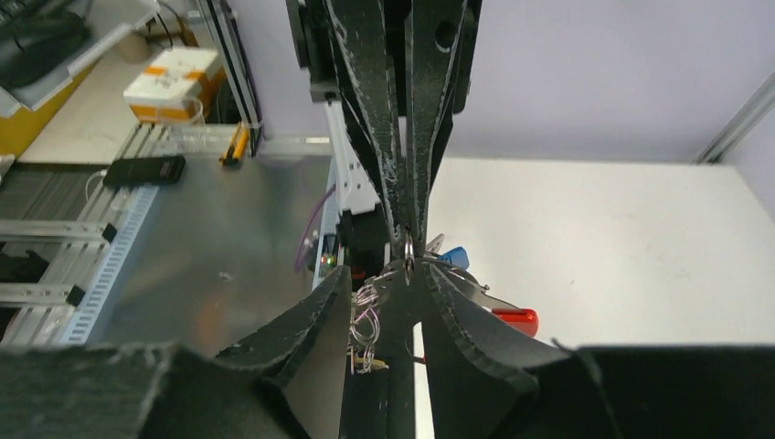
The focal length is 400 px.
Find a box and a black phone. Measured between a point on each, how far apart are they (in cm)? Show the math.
Box: pixel (184, 73), depth ≈ 122.8 cm
Black phone: pixel (157, 171), depth ≈ 79.2 cm
Difference across the image ≈ 40.4 cm
Depth difference = 122.8 - 79.2 = 43.6 cm
Total distance = √(difference across the image² + depth difference²) = √(40.4² + 43.6²) = 59.4 cm
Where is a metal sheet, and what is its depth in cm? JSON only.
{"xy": [214, 283], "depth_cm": 65.9}
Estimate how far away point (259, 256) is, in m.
0.690
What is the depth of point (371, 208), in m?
0.611
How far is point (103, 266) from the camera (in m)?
0.676
